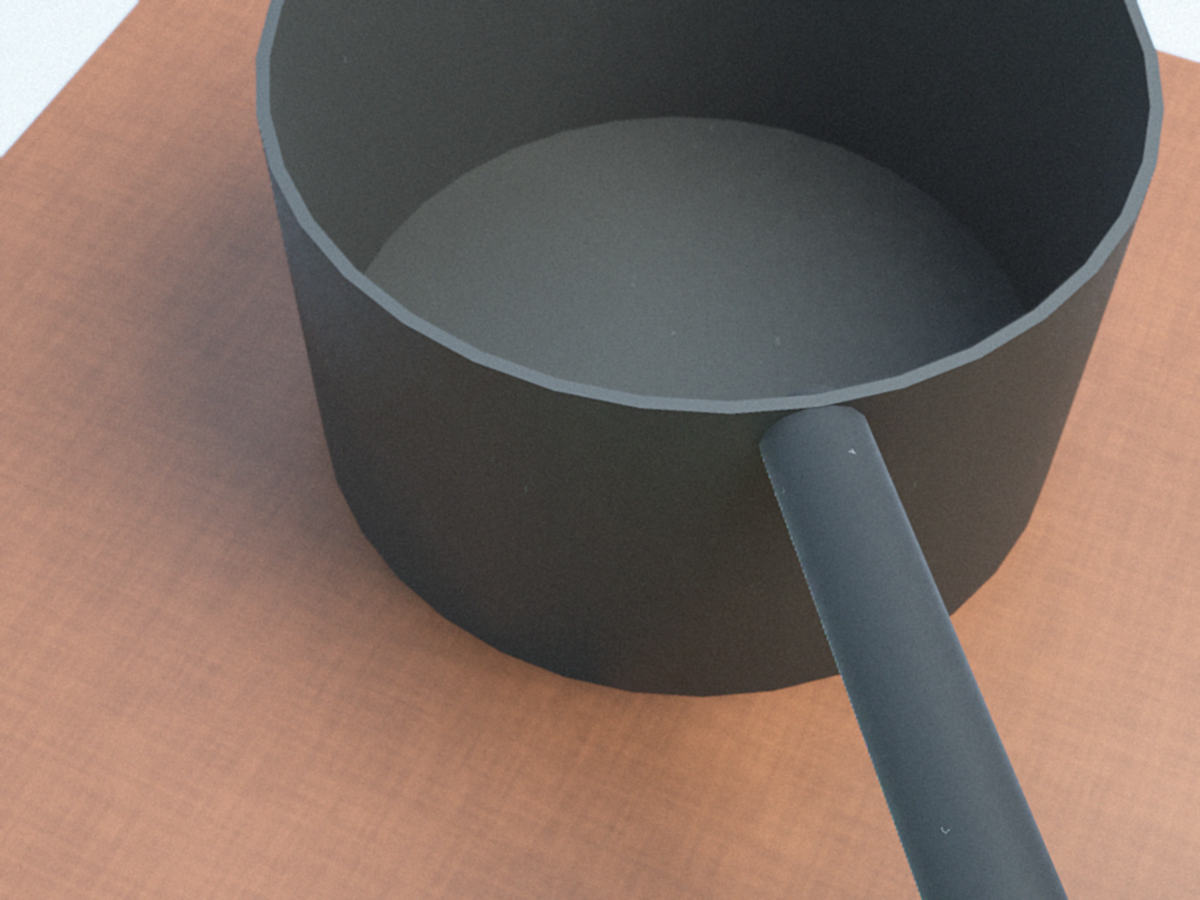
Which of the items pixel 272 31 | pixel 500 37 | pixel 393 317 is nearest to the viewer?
pixel 393 317

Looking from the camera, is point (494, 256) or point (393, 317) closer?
point (393, 317)

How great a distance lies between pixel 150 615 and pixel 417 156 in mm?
148

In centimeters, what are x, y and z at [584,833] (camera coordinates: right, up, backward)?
(-0.4, -8.7, -47.6)

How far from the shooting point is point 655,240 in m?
0.579

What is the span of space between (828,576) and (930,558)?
0.102 meters

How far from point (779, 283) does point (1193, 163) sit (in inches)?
5.21

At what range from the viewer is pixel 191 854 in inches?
18.60

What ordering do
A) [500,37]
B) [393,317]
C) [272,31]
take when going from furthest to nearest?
[500,37] > [272,31] > [393,317]

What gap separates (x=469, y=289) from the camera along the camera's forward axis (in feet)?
1.863

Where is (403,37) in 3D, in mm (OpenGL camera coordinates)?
(-51, 106, -538)

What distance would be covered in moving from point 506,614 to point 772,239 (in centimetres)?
15.0

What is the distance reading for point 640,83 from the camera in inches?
23.46

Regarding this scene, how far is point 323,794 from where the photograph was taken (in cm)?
48.1

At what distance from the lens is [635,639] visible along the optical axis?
1.565 ft

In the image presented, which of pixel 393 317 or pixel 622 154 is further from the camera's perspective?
pixel 622 154

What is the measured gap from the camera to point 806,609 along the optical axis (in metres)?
0.470

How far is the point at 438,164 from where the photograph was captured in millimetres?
581

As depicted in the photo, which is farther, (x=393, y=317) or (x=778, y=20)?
(x=778, y=20)

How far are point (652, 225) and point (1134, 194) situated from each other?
174 millimetres

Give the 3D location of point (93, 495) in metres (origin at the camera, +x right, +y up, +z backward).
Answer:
(-0.129, -0.012, -0.531)

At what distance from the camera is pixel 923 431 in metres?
0.425

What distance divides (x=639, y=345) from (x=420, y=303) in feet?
0.200
